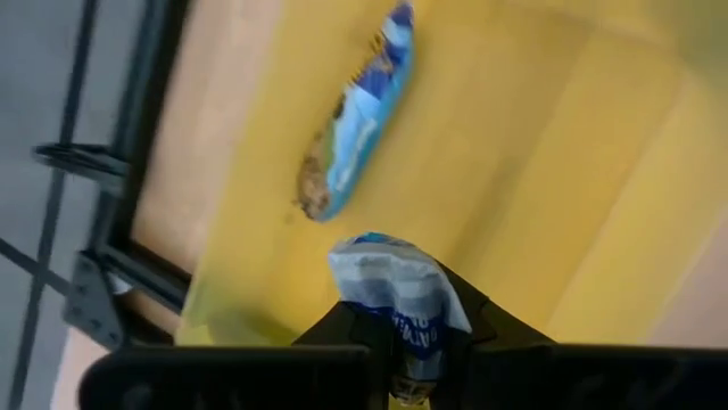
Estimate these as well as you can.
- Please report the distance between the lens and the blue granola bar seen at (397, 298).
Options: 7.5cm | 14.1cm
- 7.5cm
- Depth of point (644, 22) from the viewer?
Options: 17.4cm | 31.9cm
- 17.4cm
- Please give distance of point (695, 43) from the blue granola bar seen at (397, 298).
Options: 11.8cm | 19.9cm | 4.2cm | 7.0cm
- 19.9cm
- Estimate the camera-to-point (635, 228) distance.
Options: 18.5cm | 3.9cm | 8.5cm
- 18.5cm
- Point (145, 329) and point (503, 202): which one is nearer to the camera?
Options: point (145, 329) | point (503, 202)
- point (503, 202)
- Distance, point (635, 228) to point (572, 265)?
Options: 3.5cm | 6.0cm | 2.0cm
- 3.5cm
